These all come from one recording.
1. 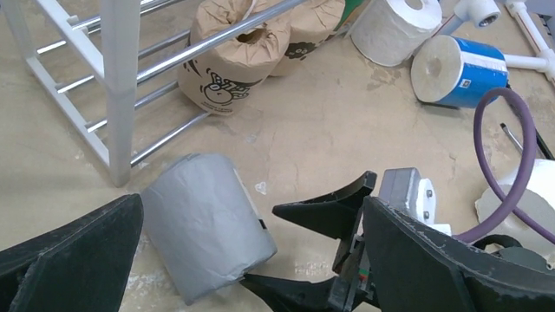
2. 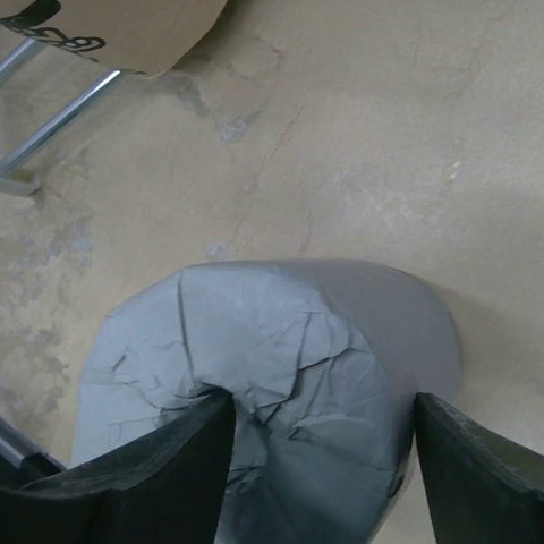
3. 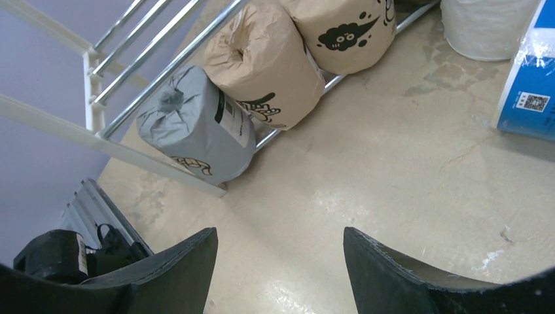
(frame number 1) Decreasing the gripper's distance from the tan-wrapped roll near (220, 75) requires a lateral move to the left.
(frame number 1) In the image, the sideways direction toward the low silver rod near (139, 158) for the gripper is left.
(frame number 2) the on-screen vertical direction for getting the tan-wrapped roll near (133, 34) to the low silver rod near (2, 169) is down
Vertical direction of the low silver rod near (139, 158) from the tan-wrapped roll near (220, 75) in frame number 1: down
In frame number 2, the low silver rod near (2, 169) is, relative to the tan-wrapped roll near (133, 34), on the left.
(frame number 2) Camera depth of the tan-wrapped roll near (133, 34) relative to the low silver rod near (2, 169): closer.
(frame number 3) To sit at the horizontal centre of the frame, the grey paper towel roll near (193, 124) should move right.
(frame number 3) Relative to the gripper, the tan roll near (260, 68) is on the left.
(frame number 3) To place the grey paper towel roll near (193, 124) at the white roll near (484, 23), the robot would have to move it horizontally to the right in the image.
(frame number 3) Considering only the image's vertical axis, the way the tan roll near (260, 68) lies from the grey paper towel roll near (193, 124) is up.
